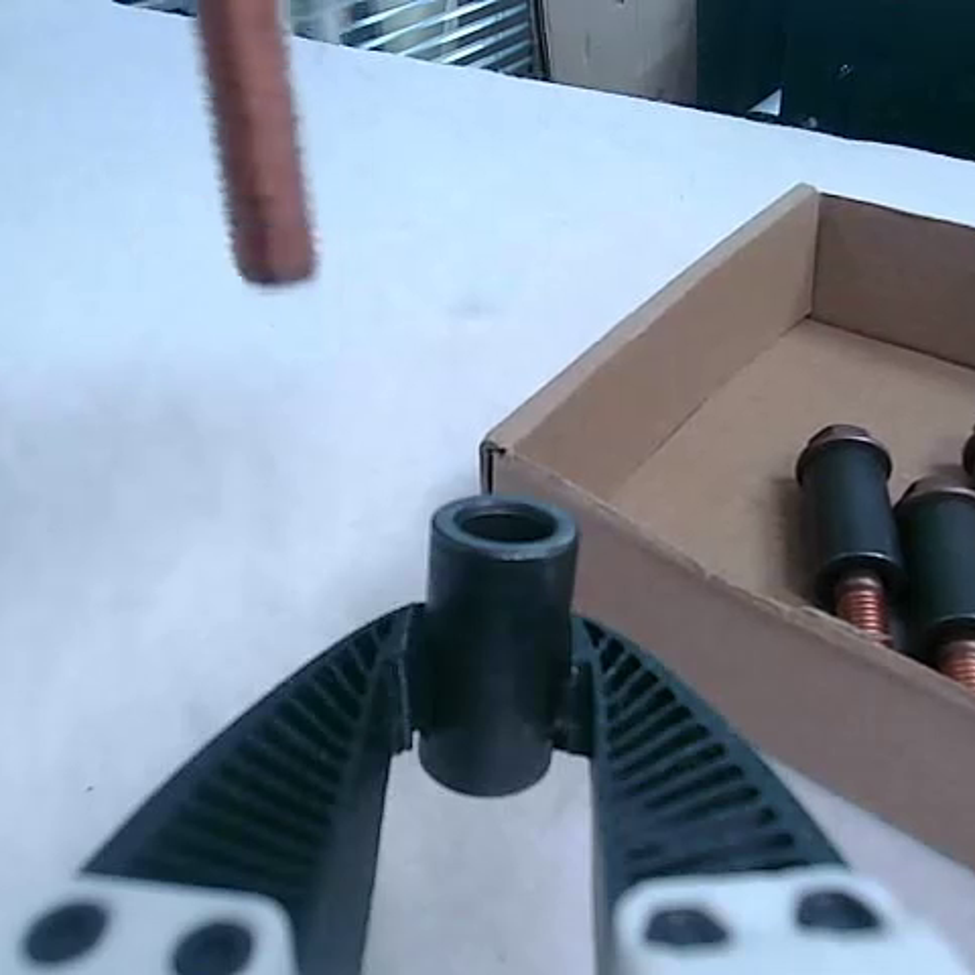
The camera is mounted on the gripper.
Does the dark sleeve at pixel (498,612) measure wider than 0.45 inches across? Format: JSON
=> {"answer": true}
